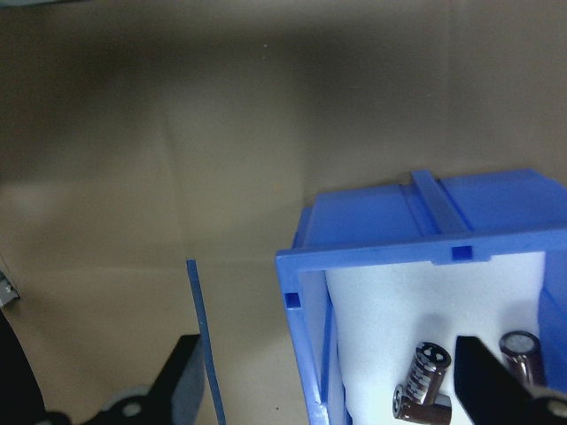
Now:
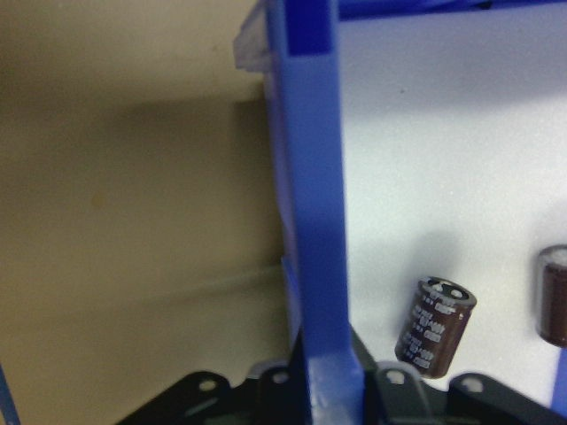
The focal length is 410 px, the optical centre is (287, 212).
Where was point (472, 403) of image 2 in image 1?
on the gripper
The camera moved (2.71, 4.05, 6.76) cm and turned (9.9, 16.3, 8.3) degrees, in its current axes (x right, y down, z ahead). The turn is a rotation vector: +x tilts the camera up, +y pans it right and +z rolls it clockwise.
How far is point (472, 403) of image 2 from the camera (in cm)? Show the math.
Same point in image 1: it moves with the camera, so can't triangulate
Depth ≈ 10.1 cm
